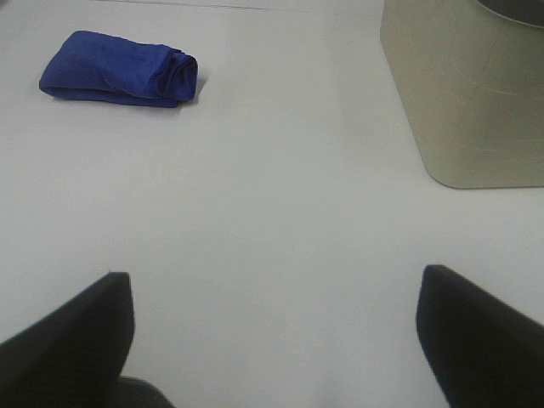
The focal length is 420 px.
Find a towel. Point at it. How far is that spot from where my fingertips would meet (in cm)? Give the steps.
Where the fingertips would meet: pixel (272, 299), depth ≈ 12.0 cm
Towel: pixel (120, 69), depth ≈ 49.9 cm
Ahead = object depth − fingertip depth = 49.9 − 12.0 = 37.9 cm
Right of the fingertips ≈ -17.7 cm
Down from the fingertips ≈ -17.1 cm
Total distance = √(ahead² + right² + down²) = √(37.9² + (-17.7)² + (-17.1)²) = 45.2 cm
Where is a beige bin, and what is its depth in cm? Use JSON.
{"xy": [463, 94], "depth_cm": 34.8}
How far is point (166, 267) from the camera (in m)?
0.392
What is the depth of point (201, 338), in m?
0.353
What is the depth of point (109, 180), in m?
0.452
